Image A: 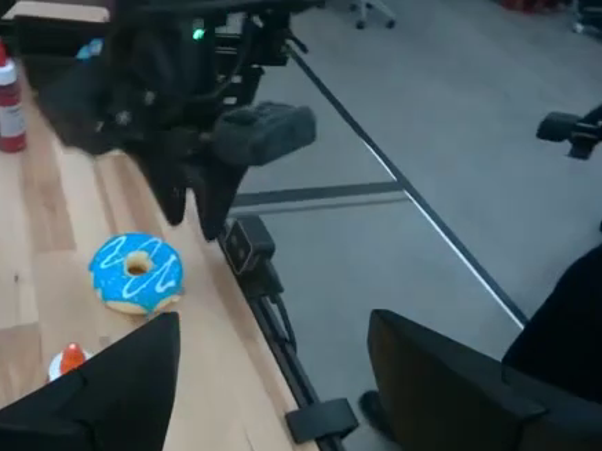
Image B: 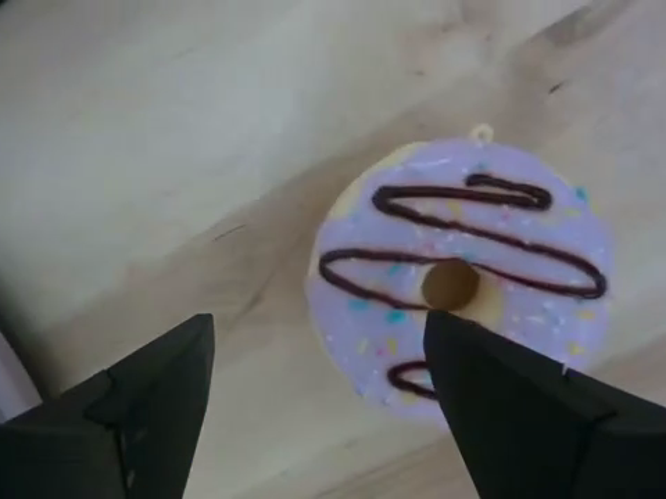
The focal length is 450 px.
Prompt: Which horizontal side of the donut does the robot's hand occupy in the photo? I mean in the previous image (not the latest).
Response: right

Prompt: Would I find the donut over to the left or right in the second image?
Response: right

